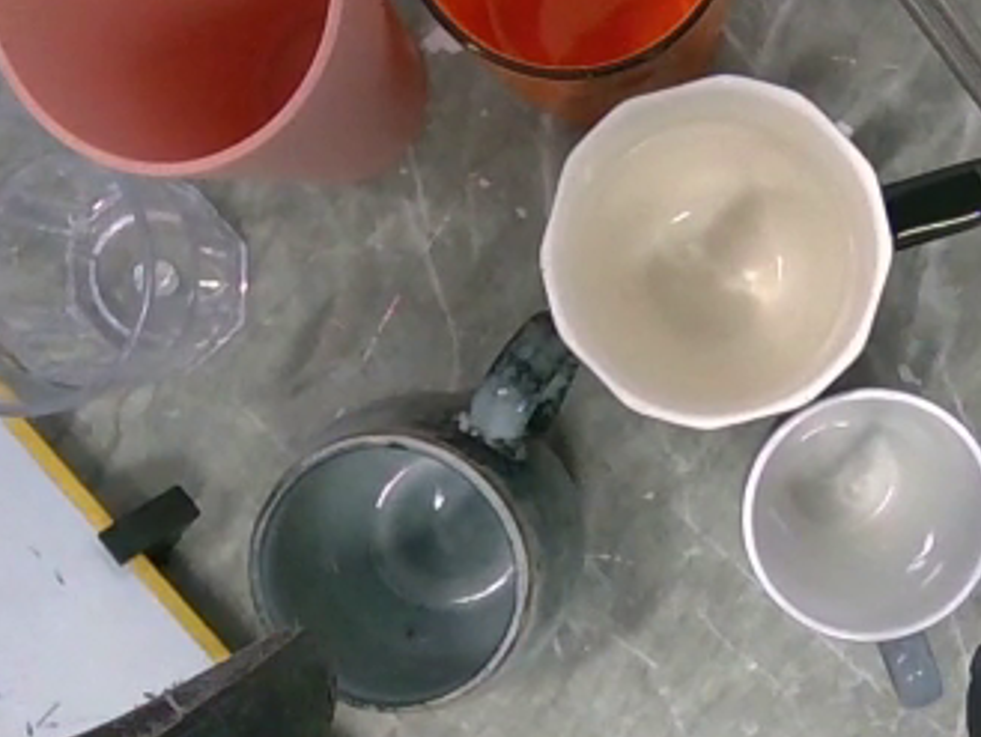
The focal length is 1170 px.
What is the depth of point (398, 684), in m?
0.345
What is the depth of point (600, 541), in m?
0.408
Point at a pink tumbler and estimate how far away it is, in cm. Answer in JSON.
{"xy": [192, 22], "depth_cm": 33.3}
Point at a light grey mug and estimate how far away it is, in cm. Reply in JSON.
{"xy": [875, 508], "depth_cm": 39.4}
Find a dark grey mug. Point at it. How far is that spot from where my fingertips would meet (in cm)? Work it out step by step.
Where the fingertips would meet: pixel (665, 662), depth ≈ 14.9 cm
Dark grey mug: pixel (415, 544), depth ≈ 40.6 cm
Ahead = object depth − fingertip depth = 40.6 − 14.9 = 25.7 cm
Right of the fingertips ≈ -8.5 cm
Down from the fingertips ≈ -0.9 cm
Total distance = √(ahead² + right² + down²) = √(25.7² + (-8.5)² + (-0.9)²) = 27.1 cm
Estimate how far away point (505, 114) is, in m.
0.389
